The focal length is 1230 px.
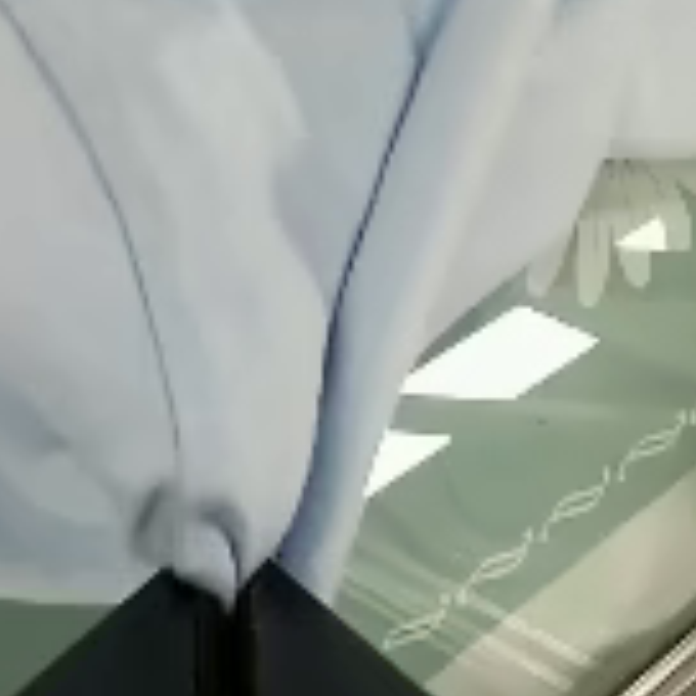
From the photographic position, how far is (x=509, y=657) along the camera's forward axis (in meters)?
0.391

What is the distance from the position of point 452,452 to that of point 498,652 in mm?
73

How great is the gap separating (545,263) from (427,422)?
59 millimetres

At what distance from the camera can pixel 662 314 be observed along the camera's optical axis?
1.316 ft

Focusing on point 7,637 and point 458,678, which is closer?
point 7,637

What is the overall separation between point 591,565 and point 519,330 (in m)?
0.090

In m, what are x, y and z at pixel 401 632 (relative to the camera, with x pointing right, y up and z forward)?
(0.016, -0.084, 0.362)

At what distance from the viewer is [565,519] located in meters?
0.393

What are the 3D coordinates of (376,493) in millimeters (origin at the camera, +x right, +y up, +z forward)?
(8, -41, 346)

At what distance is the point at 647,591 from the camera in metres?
0.424

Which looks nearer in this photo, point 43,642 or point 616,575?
point 43,642

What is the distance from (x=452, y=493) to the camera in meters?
0.363

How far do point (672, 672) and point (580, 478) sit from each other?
8.9 centimetres

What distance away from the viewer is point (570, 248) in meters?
0.372

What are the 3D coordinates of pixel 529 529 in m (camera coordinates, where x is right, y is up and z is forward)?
(0.056, -0.056, 0.385)

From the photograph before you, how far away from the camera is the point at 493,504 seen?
0.374 m

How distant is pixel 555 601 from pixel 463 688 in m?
0.042

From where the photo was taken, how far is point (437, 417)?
1.162 feet

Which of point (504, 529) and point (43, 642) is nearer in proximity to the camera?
point (43, 642)

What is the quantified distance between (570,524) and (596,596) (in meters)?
0.031

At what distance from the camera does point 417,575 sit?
36.1cm
